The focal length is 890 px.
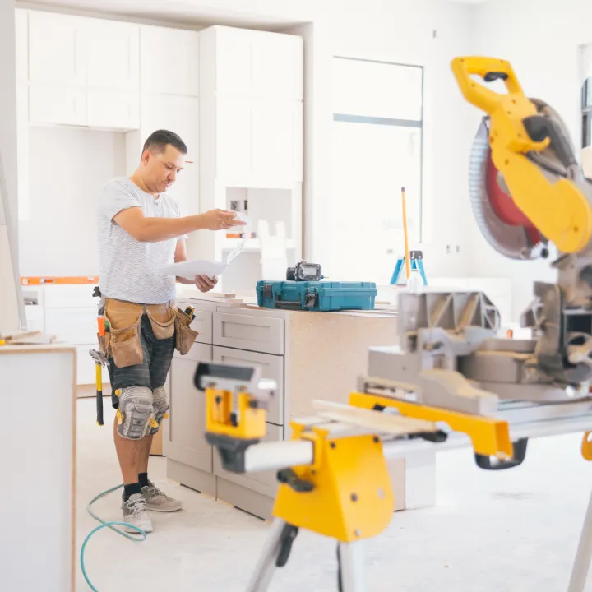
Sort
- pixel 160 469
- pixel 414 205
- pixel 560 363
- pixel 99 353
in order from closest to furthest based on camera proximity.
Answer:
1. pixel 560 363
2. pixel 99 353
3. pixel 160 469
4. pixel 414 205

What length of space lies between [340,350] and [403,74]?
18.2 ft

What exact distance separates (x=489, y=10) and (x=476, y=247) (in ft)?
7.20

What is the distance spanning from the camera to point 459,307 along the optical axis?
165cm

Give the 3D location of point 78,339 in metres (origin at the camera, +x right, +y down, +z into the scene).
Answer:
(-1.53, 0.31, 6.28)

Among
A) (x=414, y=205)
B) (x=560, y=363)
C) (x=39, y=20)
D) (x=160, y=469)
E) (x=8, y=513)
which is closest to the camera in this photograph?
(x=560, y=363)

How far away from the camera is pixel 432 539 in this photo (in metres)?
3.06

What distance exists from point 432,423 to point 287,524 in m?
0.30

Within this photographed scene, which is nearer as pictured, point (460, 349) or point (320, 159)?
point (460, 349)

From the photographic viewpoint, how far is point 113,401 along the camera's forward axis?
3219mm

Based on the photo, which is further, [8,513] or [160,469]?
[160,469]

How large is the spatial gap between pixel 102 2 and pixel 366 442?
5.93 metres

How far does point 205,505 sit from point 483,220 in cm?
210

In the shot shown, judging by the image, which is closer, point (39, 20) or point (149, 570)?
point (149, 570)

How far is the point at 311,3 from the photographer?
7.21m

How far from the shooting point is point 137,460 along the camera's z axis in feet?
10.8

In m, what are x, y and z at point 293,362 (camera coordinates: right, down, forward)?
(-0.01, 0.23, 3.16)

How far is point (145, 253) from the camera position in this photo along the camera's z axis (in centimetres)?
318

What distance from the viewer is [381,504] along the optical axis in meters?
1.45

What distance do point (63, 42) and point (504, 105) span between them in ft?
17.7

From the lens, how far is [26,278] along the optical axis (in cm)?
621

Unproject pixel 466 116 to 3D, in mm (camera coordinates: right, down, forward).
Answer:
(1612, -1698, 8445)

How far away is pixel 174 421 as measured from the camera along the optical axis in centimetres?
385
